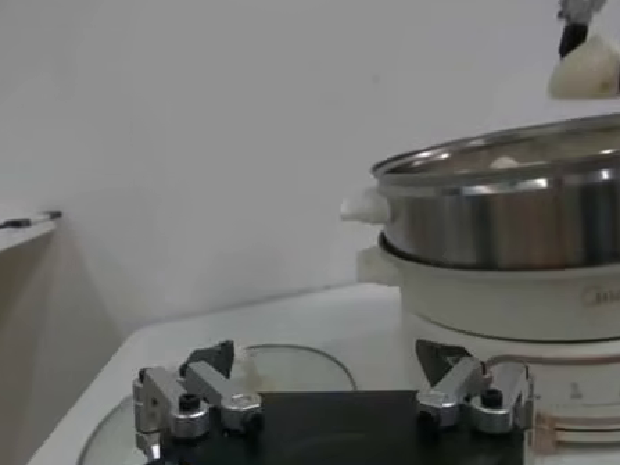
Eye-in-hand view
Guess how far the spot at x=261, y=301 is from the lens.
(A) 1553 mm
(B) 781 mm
B
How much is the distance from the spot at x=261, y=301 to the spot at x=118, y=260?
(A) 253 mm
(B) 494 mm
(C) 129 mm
A
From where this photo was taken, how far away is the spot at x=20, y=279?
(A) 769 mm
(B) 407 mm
A
